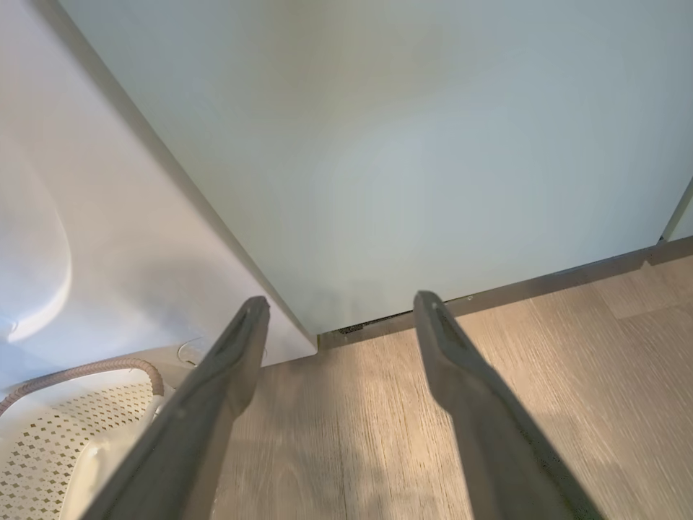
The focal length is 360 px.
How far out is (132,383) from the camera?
450 mm

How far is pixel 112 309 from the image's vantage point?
0.354 m

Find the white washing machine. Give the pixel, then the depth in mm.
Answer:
[62, 216], 260 mm

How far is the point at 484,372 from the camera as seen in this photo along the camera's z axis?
77 mm

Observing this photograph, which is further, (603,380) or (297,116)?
(603,380)

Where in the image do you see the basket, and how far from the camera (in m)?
[69,441], 0.508 m

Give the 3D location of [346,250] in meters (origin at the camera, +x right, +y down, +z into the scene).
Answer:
(0.001, -0.008, 0.330)

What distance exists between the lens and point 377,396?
0.458 metres

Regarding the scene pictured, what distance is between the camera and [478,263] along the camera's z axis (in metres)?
0.373

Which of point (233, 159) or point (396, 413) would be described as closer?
point (233, 159)

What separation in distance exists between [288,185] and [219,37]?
0.345ft

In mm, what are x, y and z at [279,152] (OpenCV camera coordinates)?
(-47, -74, 245)

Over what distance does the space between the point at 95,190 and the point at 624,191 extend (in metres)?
0.445

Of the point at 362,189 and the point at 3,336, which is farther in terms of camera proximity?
the point at 3,336

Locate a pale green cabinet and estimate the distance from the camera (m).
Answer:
[460,144], 0.260 m

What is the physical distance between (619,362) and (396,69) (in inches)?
16.81

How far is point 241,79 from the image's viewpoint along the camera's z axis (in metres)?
0.205

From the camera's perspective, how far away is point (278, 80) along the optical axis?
0.208 m

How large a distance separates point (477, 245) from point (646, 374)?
264mm

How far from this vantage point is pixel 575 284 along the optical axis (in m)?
0.484
